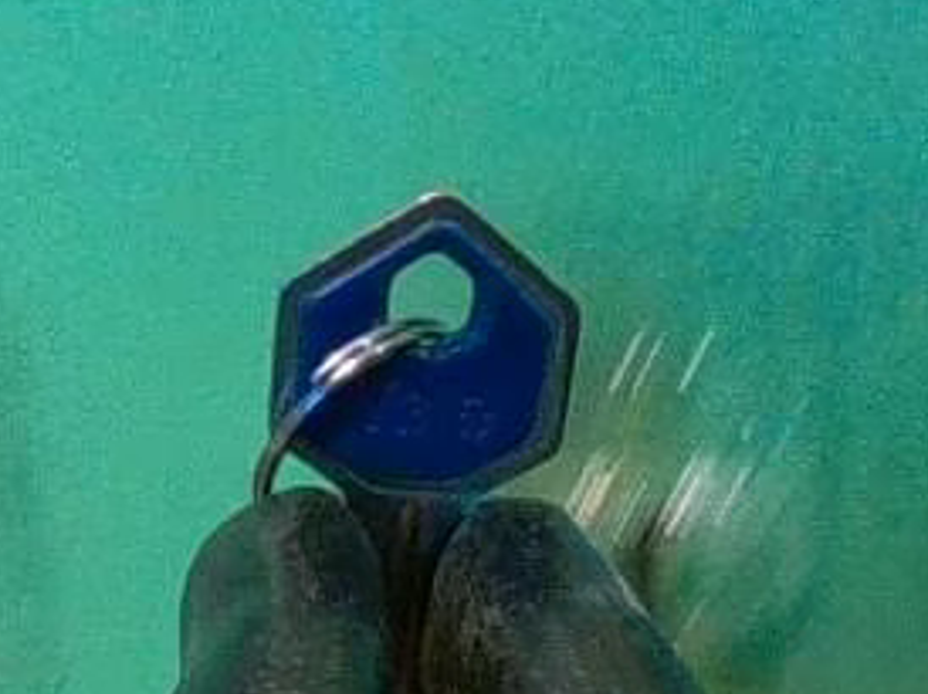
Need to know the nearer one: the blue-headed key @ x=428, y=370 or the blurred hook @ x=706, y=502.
The blue-headed key
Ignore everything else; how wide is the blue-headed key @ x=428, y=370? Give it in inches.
0.9 in
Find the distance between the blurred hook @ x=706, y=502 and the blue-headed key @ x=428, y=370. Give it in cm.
3.4 cm
